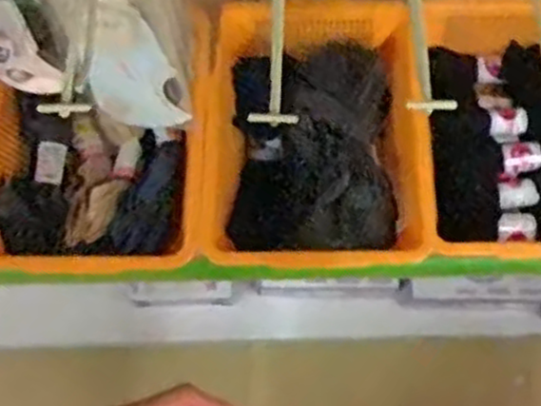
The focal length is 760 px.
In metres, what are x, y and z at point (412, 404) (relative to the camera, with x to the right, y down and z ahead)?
(0.305, 0.429, 1.644)

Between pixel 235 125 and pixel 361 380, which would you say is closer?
pixel 235 125

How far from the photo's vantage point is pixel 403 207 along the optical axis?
99.8cm

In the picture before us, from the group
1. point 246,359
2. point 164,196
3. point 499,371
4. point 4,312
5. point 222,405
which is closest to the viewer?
point 222,405

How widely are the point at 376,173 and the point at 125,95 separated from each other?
0.371 metres

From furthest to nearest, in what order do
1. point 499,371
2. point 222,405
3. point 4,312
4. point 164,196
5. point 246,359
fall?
point 246,359, point 499,371, point 4,312, point 164,196, point 222,405

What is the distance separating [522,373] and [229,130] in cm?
88.2

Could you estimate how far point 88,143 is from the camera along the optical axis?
1059 mm

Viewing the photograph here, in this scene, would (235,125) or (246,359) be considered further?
(246,359)

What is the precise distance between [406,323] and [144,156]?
0.605 metres

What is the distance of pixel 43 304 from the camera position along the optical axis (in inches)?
53.07

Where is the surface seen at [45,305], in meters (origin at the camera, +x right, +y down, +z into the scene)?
(-0.383, 0.173, 1.348)

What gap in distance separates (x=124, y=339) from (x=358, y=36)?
2.331 ft

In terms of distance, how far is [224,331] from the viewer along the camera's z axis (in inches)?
55.73

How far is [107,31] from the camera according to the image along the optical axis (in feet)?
2.170

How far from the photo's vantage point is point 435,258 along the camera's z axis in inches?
35.61

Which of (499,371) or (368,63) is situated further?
(499,371)

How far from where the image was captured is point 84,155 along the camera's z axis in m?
1.066

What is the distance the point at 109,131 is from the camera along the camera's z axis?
1.060 metres

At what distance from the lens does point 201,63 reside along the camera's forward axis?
3.334 ft

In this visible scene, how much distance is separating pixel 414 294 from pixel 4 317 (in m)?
0.713

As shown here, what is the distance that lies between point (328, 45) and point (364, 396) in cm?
91.0

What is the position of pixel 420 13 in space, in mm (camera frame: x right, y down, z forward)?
(214, -269, 1047)
